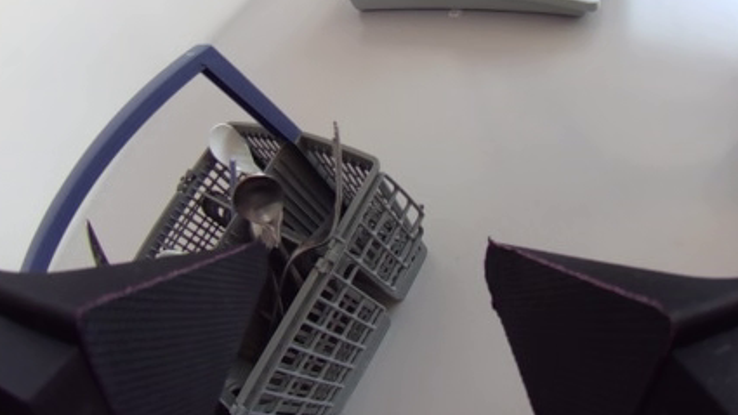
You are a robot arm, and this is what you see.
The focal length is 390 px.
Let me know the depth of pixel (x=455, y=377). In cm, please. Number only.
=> 24.9
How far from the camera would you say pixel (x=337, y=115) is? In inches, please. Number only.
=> 16.6
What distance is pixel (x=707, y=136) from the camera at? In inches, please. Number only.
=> 9.4
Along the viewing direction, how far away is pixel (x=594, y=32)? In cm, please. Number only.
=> 33.6
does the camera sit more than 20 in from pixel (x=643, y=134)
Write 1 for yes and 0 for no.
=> 0
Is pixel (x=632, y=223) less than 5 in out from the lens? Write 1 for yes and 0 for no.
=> 0
